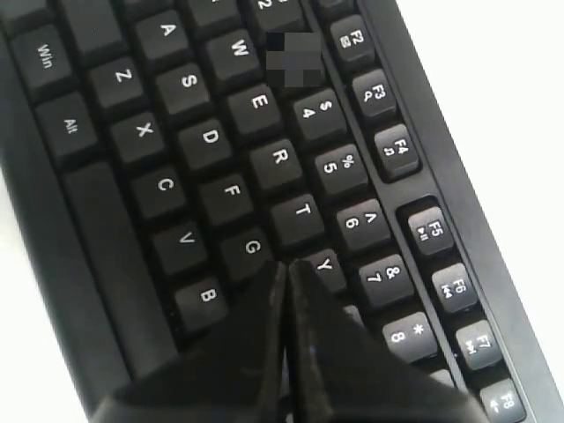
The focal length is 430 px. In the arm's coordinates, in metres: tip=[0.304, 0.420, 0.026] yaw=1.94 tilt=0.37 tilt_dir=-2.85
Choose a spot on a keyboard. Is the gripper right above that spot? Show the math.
Keyboard: at (190, 143)
Spot straight below the gripper: (283, 301)
Offset right in the image ≈ -0.030 m
Offset up in the image ≈ 0.050 m
Image right, in the arm's axes = (cos(yaw), sin(yaw)) = (cos(1.94), sin(1.94)) = (-0.361, 0.933)
Image up, in the arm's axes = (-sin(yaw), cos(yaw)) = (-0.933, -0.361)
Move = offset right × image right + offset up × image up = -0.030 × (-0.361, 0.933) + 0.050 × (-0.933, -0.361) = (-0.036, -0.046) m
New position = tip + move = (0.304, 0.420) + (-0.036, -0.046) = (0.268, 0.374) m
Distance to move = √((-0.036)² + (-0.046)²) = 0.058 m
Lined up (within 0.02 m)? 0.058 ≥ 0.02, so no
